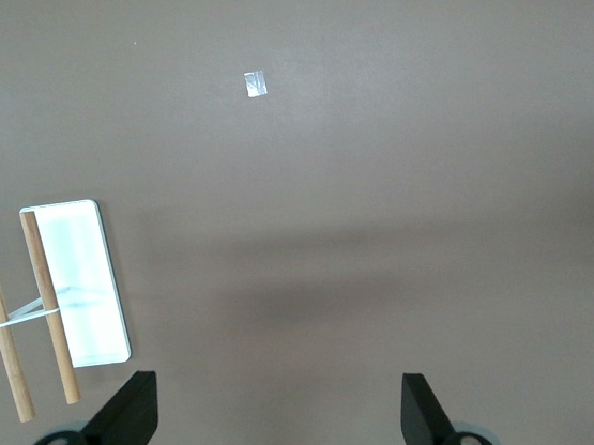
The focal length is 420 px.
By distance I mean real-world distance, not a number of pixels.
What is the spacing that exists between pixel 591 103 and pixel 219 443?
0.718 meters

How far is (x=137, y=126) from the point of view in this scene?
55.6cm

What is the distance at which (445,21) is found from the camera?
0.519m

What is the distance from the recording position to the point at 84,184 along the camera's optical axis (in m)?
0.572

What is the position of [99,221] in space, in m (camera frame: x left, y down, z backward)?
(0.272, -0.001, -0.575)

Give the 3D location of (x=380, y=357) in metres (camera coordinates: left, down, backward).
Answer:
(-0.123, 0.199, -0.605)

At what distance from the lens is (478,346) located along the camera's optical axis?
59.6 centimetres

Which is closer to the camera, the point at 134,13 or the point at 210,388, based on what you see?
the point at 134,13

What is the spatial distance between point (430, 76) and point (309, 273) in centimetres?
30.8

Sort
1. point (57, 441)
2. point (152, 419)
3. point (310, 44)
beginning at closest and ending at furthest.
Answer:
point (57, 441)
point (152, 419)
point (310, 44)

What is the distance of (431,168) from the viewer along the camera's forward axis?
1.814 feet

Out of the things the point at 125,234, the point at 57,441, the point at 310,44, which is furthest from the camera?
the point at 125,234

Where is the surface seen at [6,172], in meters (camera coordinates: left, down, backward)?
(0.396, -0.068, -0.572)

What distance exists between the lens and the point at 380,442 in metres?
0.629

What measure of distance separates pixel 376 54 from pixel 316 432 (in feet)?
1.813

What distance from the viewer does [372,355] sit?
0.604 metres

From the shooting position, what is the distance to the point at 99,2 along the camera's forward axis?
52.9cm

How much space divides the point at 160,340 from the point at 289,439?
0.249 m

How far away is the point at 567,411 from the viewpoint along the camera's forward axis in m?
0.611

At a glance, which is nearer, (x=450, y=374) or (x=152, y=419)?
(x=152, y=419)

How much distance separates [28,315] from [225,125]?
0.327 metres

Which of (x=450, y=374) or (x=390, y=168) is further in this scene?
(x=450, y=374)

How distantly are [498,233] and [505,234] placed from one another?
0.011m
